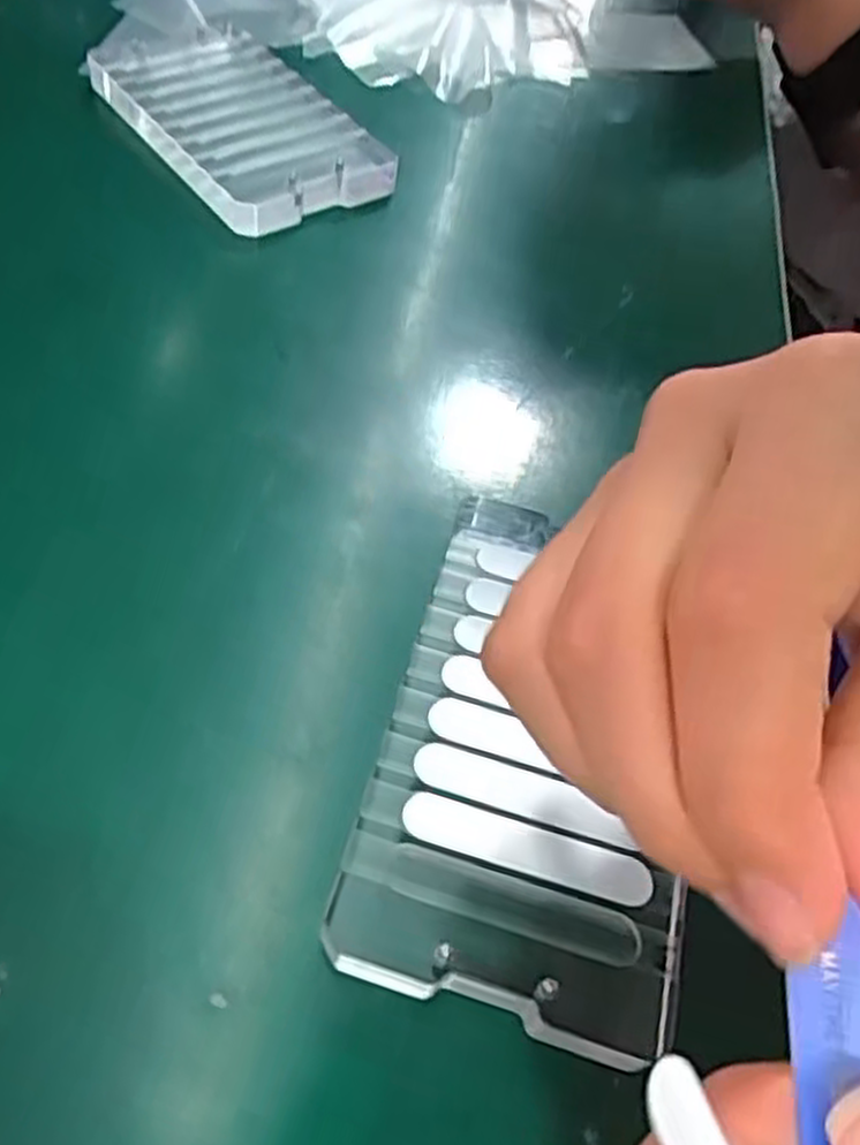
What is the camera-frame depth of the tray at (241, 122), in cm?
34.4
